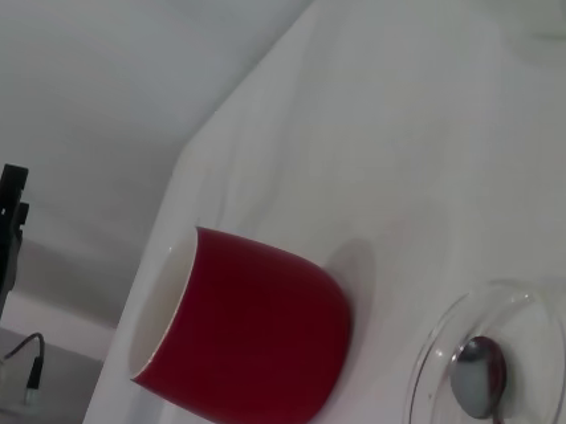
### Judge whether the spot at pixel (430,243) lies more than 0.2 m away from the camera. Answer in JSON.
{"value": true}

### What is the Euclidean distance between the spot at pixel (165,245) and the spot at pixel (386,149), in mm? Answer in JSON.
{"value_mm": 483}

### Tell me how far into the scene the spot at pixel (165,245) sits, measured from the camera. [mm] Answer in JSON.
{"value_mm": 885}

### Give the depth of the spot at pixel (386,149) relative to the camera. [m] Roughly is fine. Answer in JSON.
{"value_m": 0.45}

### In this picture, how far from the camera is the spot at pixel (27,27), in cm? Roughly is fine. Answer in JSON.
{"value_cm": 87}

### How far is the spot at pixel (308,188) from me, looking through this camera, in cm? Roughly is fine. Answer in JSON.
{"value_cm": 54}

